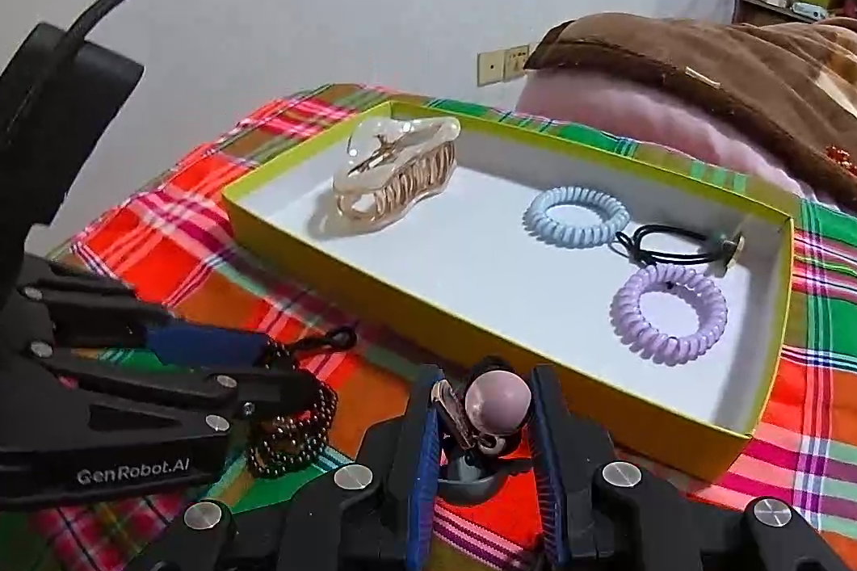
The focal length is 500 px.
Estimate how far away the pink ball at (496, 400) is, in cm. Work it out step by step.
Actual size ≈ 1.5 cm
Opposite edges: (486, 433), (507, 371)
Size in the image = √((507 - 486)² + (433 - 371)²) = 65 px
Depth = focal length × actual size / size in the image = 500 × 1.5 / 65 = 11.5 cm
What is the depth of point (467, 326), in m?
0.177
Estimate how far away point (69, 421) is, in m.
0.078
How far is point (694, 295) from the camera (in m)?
0.225
